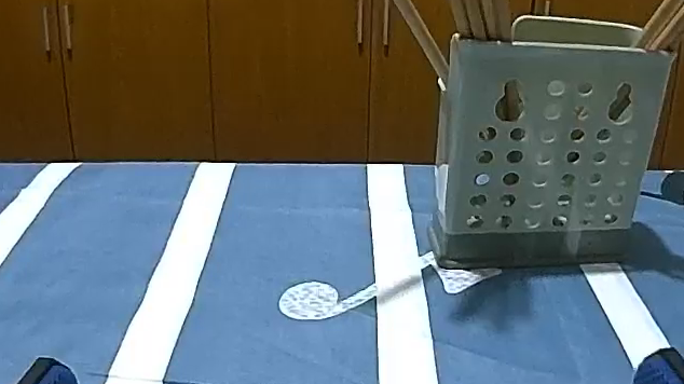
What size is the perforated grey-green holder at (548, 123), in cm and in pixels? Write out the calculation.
Physical span ≈ 15.7 cm
Edge pixels: (541, 263), (563, 18)
Span in the image = √((563 - 541)² + (263 - 18)²) = 246 px
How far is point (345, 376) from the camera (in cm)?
31.5
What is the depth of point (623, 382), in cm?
30.8
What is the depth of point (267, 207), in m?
0.473
